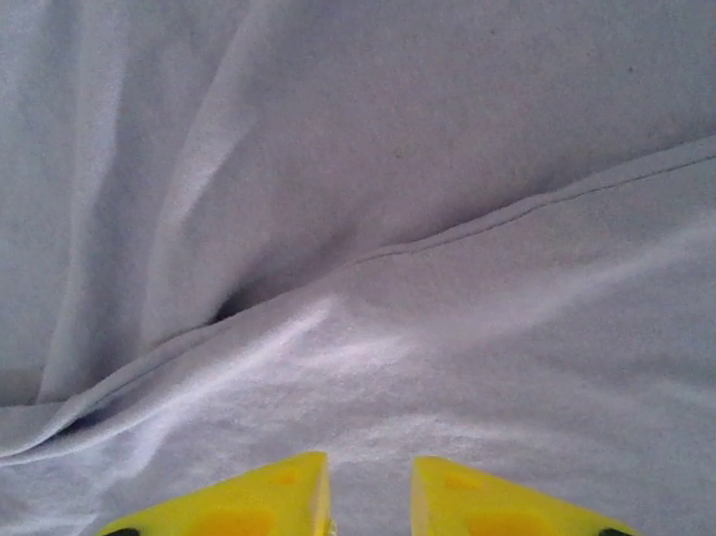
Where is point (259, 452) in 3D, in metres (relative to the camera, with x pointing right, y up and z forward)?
(-0.034, -0.064, 0.175)

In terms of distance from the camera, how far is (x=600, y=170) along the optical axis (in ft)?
0.42

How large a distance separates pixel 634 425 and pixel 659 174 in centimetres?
7.1

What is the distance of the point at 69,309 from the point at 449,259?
0.13m

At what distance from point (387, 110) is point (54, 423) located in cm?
16.4

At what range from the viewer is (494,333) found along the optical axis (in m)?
0.14

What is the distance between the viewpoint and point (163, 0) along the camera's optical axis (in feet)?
0.47

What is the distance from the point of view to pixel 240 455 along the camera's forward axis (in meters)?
0.18

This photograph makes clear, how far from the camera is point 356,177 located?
14.3 centimetres

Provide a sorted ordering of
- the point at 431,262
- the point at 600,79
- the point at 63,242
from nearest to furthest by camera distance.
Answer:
the point at 600,79 → the point at 431,262 → the point at 63,242

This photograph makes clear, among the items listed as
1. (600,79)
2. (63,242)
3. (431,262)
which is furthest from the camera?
(63,242)

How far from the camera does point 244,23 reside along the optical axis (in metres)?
0.14

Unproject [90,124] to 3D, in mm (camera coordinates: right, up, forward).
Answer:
(-83, 45, 159)

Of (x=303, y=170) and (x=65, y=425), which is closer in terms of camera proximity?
(x=303, y=170)

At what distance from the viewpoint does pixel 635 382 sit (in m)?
0.14

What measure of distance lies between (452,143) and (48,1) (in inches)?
4.97

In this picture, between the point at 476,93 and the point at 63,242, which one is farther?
the point at 63,242

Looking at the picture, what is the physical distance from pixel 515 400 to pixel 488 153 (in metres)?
0.07

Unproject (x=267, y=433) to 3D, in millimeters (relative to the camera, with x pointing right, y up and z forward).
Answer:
(-31, -57, 172)

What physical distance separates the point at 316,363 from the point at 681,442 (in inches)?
4.27

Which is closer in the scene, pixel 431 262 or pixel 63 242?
pixel 431 262

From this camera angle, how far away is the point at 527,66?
0.13 meters

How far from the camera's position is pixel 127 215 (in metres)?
0.16
